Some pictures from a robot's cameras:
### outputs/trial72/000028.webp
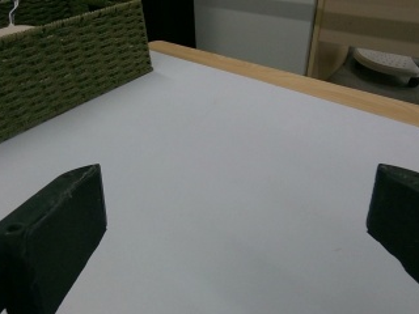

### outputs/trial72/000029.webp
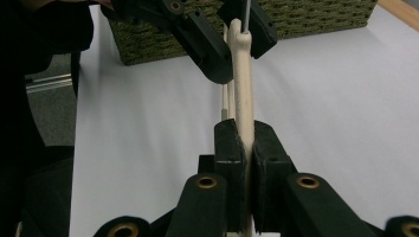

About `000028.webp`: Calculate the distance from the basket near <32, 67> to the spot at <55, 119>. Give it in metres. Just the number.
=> 0.077
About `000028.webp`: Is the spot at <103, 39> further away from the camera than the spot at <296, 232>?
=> Yep
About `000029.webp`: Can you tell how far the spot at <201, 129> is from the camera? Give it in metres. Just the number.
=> 0.272
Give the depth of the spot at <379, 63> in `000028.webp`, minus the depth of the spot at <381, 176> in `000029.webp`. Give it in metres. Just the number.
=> 1.374
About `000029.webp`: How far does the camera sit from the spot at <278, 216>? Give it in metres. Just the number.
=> 0.078
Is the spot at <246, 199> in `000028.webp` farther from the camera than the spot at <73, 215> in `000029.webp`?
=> Yep
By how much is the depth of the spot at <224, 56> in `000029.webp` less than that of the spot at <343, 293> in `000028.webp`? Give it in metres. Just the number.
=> 0.069
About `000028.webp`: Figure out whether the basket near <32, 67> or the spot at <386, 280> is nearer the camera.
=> spot at <386, 280>
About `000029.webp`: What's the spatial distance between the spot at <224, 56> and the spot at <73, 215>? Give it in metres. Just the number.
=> 0.184
